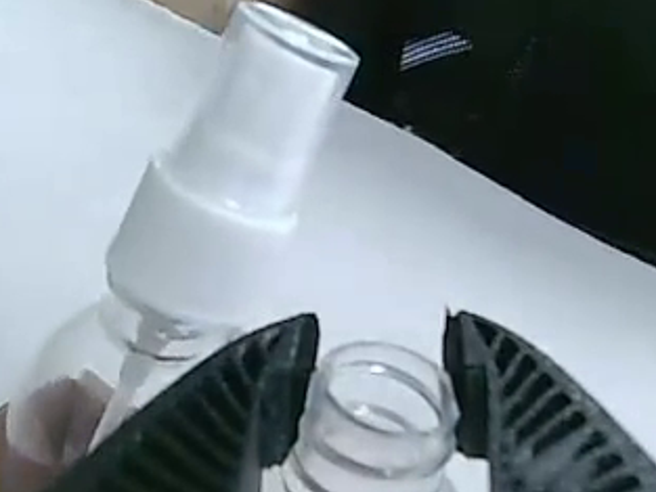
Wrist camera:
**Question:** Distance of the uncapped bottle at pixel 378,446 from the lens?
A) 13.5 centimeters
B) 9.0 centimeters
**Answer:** A

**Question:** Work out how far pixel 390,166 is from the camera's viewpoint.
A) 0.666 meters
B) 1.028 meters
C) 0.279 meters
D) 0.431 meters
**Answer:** D

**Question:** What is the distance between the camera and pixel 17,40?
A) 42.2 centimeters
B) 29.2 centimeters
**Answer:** A

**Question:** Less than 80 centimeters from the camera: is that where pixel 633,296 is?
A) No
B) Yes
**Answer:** B

